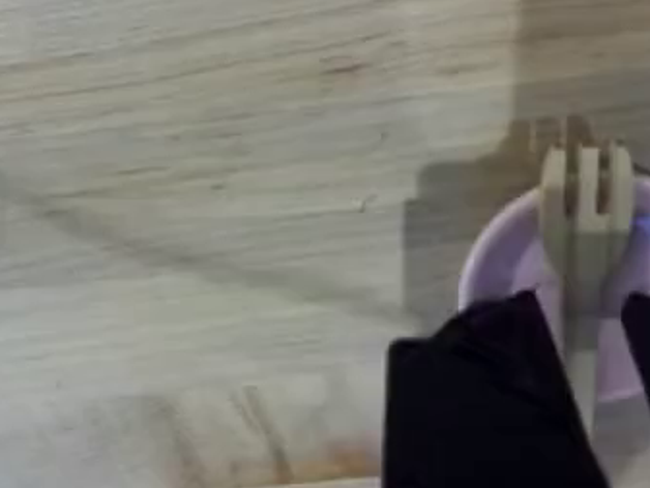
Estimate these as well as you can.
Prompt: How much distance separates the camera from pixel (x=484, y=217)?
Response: Seen from the camera, pixel (x=484, y=217) lies at a depth of 204 mm.

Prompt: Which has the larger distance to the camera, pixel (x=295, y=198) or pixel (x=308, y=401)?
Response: Of pixel (x=295, y=198) and pixel (x=308, y=401), the one sitting further away is pixel (x=308, y=401).

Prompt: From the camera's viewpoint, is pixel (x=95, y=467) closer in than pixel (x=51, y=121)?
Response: No

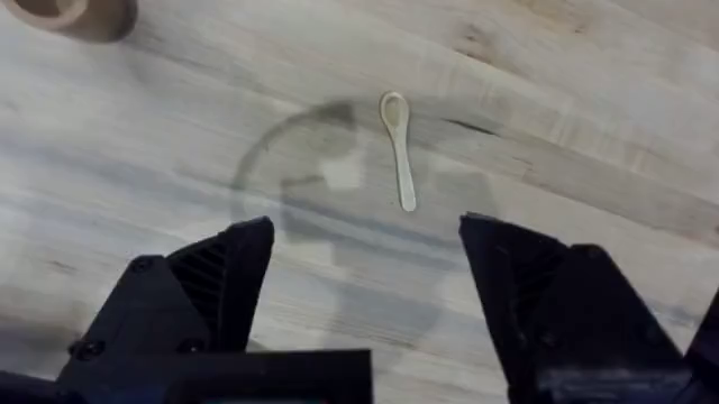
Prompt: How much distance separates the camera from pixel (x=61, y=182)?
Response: Seen from the camera, pixel (x=61, y=182) lies at a depth of 346 mm.

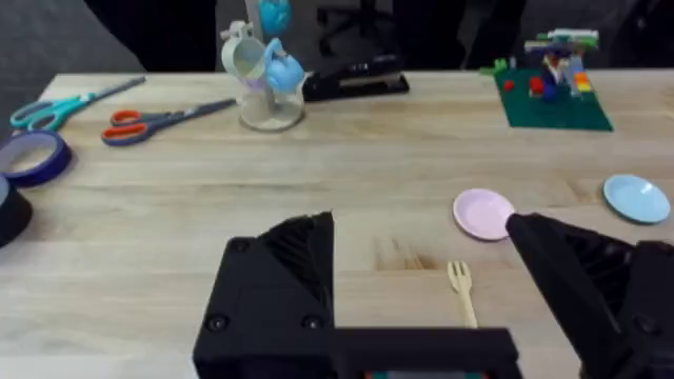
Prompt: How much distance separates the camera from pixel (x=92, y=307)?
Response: Seen from the camera, pixel (x=92, y=307) lies at a depth of 422 mm.

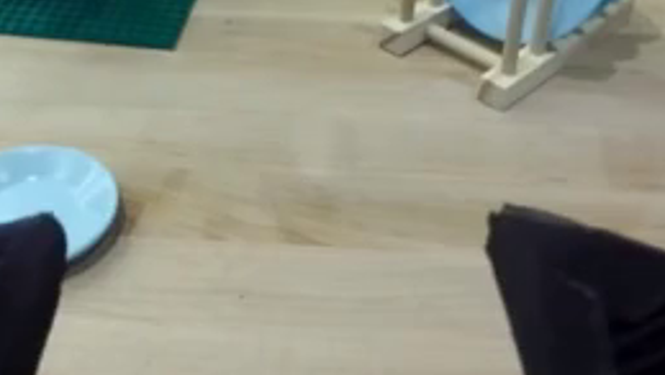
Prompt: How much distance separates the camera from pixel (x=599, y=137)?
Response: Seen from the camera, pixel (x=599, y=137) lies at a depth of 468 mm.

